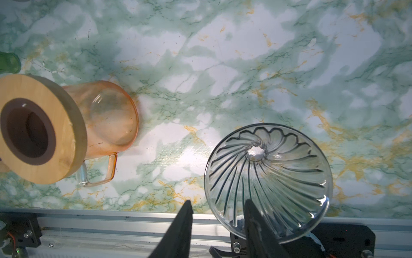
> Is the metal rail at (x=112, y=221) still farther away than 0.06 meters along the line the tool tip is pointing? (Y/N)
Y
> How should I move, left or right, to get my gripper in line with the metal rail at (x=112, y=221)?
left
